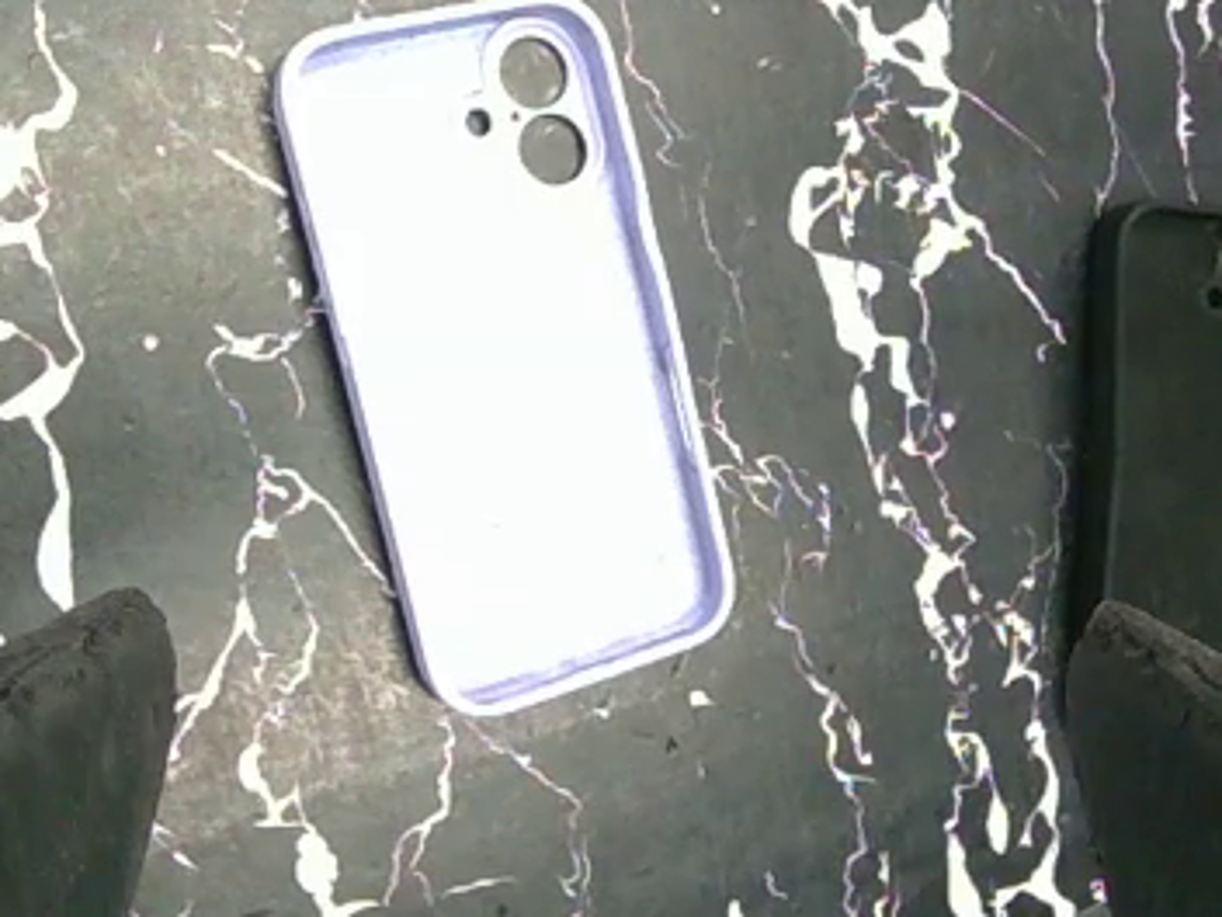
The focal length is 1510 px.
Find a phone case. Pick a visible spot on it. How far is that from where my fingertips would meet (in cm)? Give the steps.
Where the fingertips would meet: at (615, 624), depth ≈ 14.9 cm
Phone case: at (498, 300), depth ≈ 33.5 cm
Forward = object depth - fingertip depth = 33.5 - 14.9 = 18.6 cm
Right of the fingertips ≈ -2.9 cm
Down from the fingertips ≈ -5.0 cm
Straight-line distance = √(forward² + right² + down²) = √(18.6² + (-2.9)² + (-5.0)²) = 19.5 cm
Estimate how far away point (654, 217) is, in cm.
35.3
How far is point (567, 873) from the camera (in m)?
0.350
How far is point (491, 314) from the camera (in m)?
0.334
